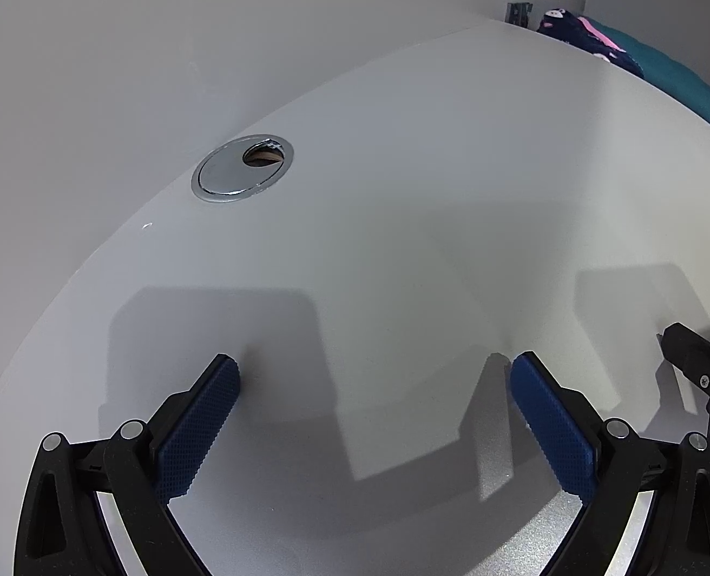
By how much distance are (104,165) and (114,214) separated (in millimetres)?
33

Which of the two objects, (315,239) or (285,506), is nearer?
(285,506)

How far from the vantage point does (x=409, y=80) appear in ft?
0.788

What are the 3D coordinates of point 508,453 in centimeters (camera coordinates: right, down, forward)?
(5.3, 5.9, 9.8)

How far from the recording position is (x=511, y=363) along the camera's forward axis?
0.375 ft

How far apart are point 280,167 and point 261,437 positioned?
0.463 ft

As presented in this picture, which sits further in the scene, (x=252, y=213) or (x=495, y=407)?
(x=252, y=213)

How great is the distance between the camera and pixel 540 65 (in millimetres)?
286

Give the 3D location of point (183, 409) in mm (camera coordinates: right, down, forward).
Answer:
(-48, 34, 81)

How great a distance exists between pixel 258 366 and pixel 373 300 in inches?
2.05

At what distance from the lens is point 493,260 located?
138mm

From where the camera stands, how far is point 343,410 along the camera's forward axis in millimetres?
111

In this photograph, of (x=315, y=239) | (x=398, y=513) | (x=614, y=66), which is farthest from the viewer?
(x=614, y=66)

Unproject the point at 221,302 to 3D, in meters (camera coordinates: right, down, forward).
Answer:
(-0.058, 0.006, 0.136)

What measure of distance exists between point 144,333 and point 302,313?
3.04 inches

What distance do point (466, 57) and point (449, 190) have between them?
24.1cm

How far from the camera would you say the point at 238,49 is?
0.165 m

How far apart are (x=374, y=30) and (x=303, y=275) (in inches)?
10.24

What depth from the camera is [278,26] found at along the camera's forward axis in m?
0.174

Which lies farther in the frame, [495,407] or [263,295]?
[263,295]

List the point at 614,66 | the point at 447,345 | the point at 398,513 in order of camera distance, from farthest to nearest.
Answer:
the point at 614,66 → the point at 447,345 → the point at 398,513

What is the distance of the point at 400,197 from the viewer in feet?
0.526

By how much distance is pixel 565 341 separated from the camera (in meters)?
0.115
